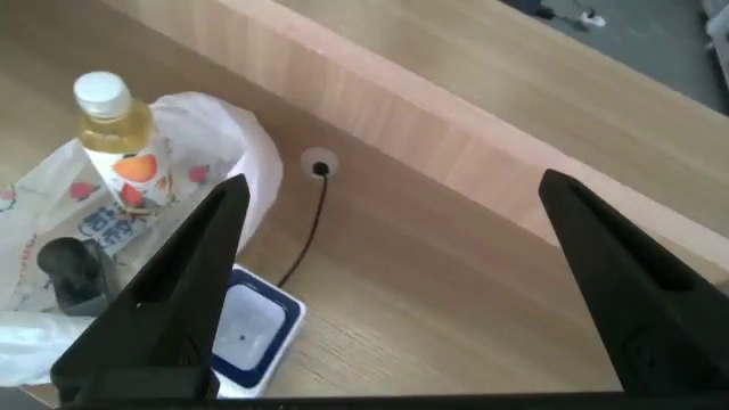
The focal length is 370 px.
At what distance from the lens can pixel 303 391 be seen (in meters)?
0.376

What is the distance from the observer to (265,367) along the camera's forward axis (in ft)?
1.198

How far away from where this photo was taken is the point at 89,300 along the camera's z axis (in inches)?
12.44

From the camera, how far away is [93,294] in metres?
0.318

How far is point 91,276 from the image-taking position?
0.320 meters

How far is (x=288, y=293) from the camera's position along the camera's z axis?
41.4 cm

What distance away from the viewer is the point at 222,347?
0.360 m

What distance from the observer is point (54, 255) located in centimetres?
29.8

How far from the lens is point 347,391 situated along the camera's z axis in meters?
0.386
